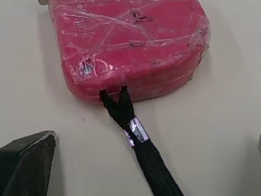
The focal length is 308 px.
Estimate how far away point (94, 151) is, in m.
0.100
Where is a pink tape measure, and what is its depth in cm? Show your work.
Position in the image: (124, 29)
Endpoints: (57, 41), (208, 28)
Size in the image = sqrt((208 - 57)^2 + (41 - 28)^2) = 152 px
Actual size ≈ 5.3 cm
Distance from the camera = focal length * actual size / size in the image = 308 * 5.3 / 152 = 10.7 cm
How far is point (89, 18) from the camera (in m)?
0.108
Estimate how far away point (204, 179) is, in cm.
9.6
